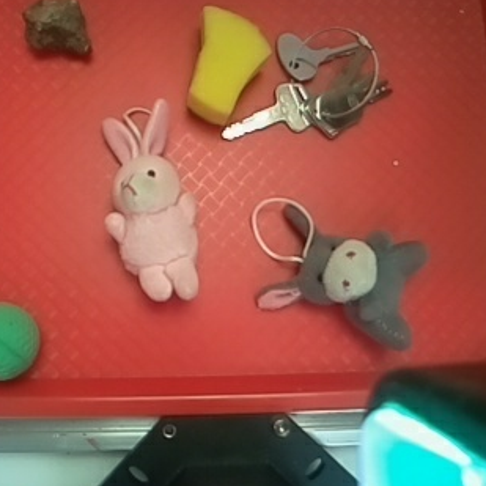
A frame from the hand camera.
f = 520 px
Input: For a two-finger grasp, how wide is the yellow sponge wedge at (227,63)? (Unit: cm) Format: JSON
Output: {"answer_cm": 3.3}
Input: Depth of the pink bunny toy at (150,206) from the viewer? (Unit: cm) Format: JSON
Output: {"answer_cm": 25.9}
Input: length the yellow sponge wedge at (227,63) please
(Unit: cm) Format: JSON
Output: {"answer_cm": 6.1}
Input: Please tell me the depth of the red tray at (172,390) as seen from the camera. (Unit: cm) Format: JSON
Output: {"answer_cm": 27.2}
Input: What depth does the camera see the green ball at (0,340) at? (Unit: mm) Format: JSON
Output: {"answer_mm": 261}
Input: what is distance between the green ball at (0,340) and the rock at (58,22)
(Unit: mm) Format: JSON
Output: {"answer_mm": 175}
